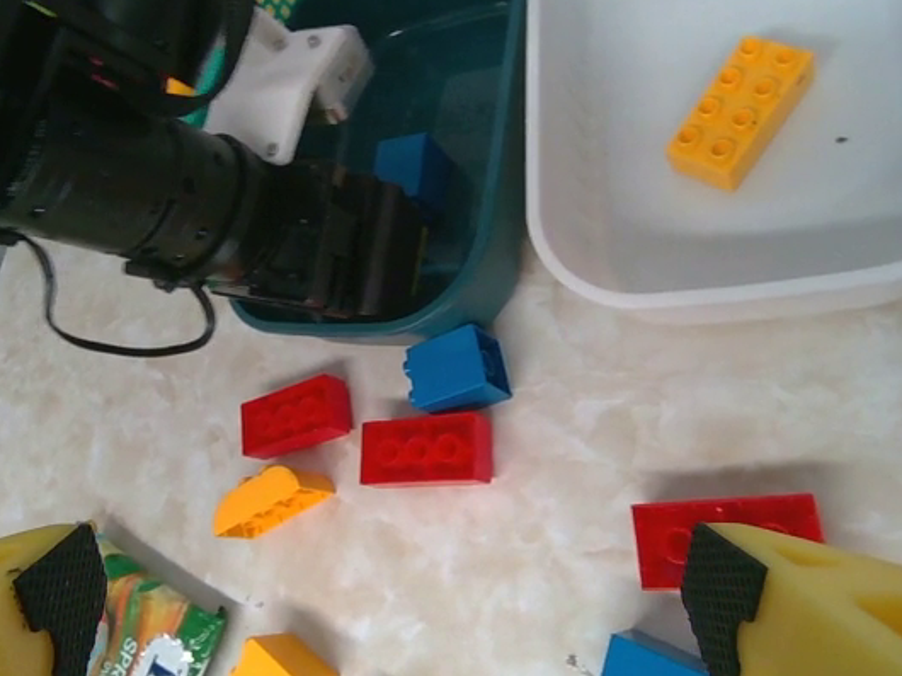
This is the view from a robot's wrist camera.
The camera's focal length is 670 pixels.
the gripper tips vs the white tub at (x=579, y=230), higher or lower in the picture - lower
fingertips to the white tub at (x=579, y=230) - 25.0 cm
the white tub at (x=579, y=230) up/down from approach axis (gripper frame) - 3.4 cm down
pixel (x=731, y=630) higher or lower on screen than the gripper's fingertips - lower
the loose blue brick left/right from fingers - 3.1 cm right
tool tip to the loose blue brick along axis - 20.4 cm
